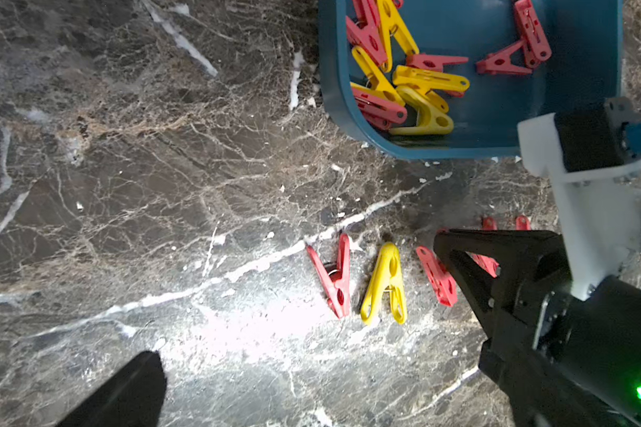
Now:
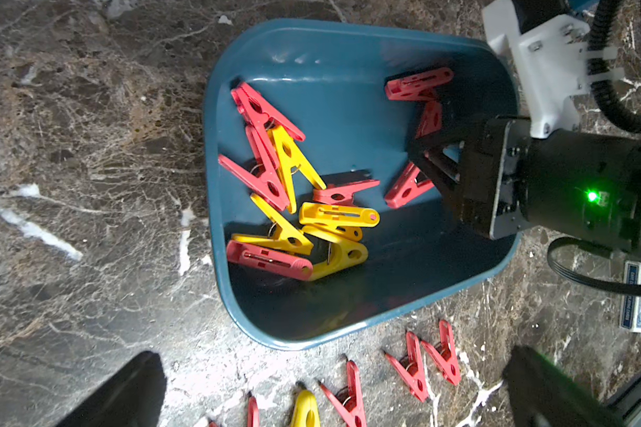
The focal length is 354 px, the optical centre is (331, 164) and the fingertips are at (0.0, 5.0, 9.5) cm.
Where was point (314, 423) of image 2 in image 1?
[397, 270]
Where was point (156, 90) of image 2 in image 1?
out of view
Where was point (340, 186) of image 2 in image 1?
[432, 55]
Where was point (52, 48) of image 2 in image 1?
out of view
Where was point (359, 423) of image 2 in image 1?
[438, 289]
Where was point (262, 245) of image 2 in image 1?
[362, 90]
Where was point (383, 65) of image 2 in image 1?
out of view
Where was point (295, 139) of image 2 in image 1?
[394, 1]
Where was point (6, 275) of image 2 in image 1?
[162, 75]
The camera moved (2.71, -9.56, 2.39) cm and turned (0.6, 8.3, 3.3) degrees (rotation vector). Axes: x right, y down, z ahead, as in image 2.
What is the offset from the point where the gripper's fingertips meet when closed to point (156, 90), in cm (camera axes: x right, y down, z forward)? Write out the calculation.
Same point in image 1: out of view, so can't triangulate
Estimated depth ≈ 21.3 cm
Right of the camera ≈ -10.5 cm
Down from the camera ≈ -4.2 cm
From the fingertips = (right, down, depth) − fingertips = (-10.5, -4.2, 21.3) − (0.0, 5.0, 9.5) = (-10.5, -9.2, 11.8) cm
Would closing now pinch that exact spot? no
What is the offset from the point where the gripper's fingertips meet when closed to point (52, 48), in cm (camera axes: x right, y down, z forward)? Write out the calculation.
Same point in image 1: out of view, so can't triangulate
Estimated depth ≈ 18.8 cm
Right of the camera ≈ -14.8 cm
Down from the camera ≈ -5.8 cm
From the fingertips = (right, down, depth) − fingertips = (-14.8, -5.8, 18.8) − (0.0, 5.0, 9.5) = (-14.8, -10.8, 9.3) cm
Would closing now pinch that exact spot? no
